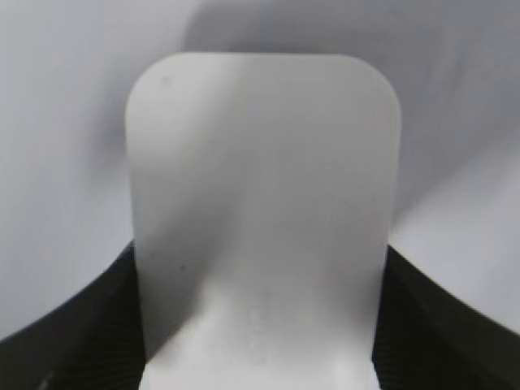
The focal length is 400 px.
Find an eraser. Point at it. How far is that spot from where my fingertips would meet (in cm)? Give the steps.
Where the fingertips would meet: pixel (258, 263), depth: about 12.1 cm
Eraser: pixel (260, 212), depth: about 9.3 cm
Forward = object depth - fingertip depth = 9.3 - 12.1 = -2.8 cm
Right of the fingertips: about 0.1 cm
Down from the fingertips: about -1.8 cm
Total distance = sqrt(forward^2 + right^2 + down^2) = sqrt((-2.8)^2 + 0.1^2 + (-1.8)^2) = 3.3 cm
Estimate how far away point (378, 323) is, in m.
0.102
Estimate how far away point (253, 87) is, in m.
0.088
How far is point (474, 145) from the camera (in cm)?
14.2
